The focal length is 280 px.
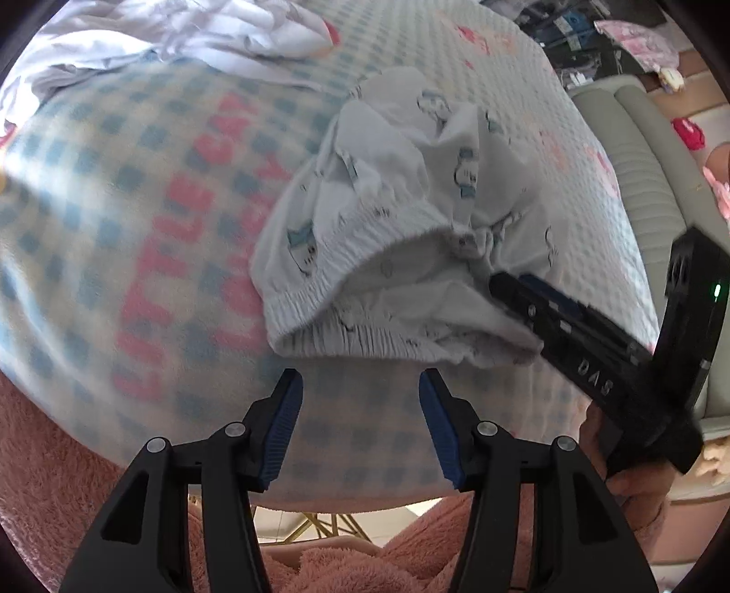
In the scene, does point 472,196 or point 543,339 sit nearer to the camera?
point 543,339

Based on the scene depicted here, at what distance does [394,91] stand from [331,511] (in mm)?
316

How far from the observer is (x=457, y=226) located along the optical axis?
0.163m

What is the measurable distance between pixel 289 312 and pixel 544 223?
22.1cm

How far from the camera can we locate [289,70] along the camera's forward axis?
17.0 cm

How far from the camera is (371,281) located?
13.6cm

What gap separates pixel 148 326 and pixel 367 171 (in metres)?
0.129

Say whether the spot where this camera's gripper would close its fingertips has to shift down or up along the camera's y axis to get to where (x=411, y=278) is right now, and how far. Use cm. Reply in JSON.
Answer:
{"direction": "up", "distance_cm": 4.7}

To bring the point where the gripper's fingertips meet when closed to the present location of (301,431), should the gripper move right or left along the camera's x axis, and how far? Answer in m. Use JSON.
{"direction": "left", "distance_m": 0.028}

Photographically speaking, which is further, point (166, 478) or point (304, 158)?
point (304, 158)

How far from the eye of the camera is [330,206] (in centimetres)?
13.0

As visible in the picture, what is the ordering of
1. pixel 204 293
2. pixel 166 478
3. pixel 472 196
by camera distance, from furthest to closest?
pixel 472 196 > pixel 204 293 > pixel 166 478

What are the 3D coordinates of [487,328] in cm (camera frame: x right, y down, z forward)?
(8.0, 1.7, 16.0)

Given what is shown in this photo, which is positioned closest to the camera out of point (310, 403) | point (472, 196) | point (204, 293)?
point (204, 293)

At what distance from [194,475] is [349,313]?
93 mm

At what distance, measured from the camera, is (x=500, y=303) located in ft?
0.553

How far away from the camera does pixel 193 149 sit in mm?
113

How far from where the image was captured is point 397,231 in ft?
0.397

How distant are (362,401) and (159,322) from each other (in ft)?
0.358

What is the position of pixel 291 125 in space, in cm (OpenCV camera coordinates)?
(-4.4, -11.6, 15.5)

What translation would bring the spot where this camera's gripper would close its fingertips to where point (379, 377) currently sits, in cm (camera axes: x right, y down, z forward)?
(1.2, 0.7, 2.1)

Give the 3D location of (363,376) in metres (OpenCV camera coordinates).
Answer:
(0.003, 0.040, 0.146)

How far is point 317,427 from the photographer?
0.433ft

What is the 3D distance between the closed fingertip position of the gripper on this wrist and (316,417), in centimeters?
3.1

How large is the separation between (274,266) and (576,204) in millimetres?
567

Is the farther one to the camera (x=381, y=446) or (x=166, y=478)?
(x=381, y=446)

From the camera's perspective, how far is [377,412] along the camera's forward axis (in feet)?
0.494
